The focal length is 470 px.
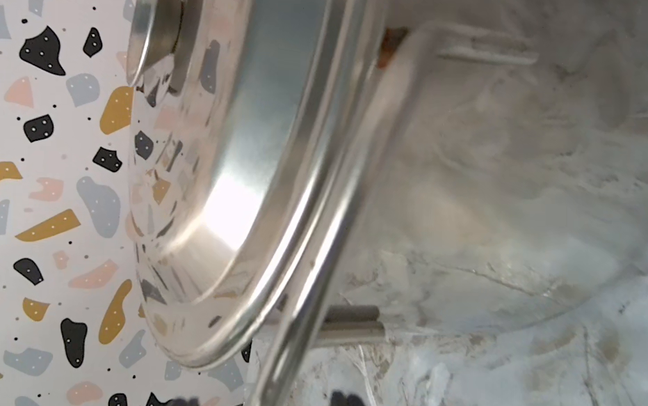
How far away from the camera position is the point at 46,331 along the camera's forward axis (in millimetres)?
463

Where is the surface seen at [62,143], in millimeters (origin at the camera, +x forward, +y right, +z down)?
(437, -264, -55)

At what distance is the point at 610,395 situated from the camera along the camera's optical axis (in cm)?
21.8

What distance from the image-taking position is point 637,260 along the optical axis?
209 mm

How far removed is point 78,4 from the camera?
418 mm

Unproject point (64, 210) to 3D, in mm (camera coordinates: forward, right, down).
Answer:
(450, -265, 7)

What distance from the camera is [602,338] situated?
22.1cm

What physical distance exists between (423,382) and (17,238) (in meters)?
0.390

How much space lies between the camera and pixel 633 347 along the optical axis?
211mm

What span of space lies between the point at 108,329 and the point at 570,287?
447mm

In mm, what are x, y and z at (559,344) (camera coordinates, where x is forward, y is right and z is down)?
(237, 106, 59)

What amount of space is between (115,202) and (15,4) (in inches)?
7.97

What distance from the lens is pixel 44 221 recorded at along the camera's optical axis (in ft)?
1.452

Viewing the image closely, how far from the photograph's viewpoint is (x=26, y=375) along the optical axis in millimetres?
460

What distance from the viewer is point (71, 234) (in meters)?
0.458

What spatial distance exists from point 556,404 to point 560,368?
1.5cm

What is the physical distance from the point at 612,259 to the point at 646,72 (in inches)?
2.72
